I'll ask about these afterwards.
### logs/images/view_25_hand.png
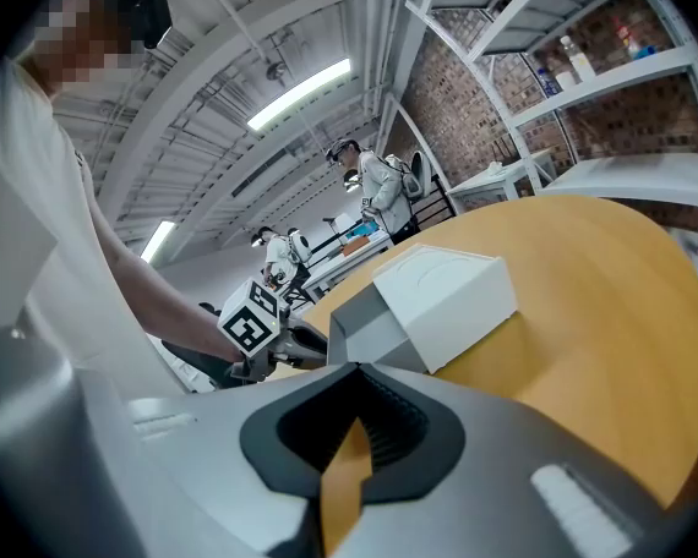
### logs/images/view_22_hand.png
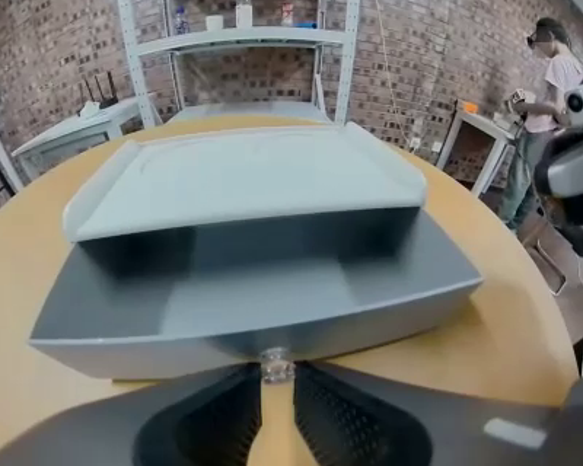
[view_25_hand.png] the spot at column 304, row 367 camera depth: 276 mm
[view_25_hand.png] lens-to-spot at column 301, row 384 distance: 79 mm
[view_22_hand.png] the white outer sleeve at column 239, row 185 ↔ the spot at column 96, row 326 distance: 134 mm
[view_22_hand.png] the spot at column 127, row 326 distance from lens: 121 mm
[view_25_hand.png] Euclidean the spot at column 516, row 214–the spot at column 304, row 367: 620 mm
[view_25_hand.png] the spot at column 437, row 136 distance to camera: 2039 mm
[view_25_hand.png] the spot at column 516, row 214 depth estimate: 374 mm
